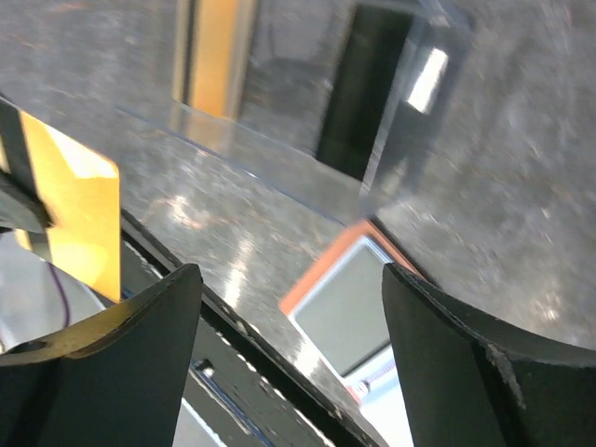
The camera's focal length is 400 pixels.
Operator: If an outpainting tool extended the scene outward past the gold card at [214, 56], away from the black card at [363, 88], which border would grow, left or right?
A: right B: left
Robot: B
Operator: For someone opposite the camera, to bring the black card at [363, 88] closer to the gold card at [214, 56], should I say move it to your right or left?
A: right B: left
Robot: A
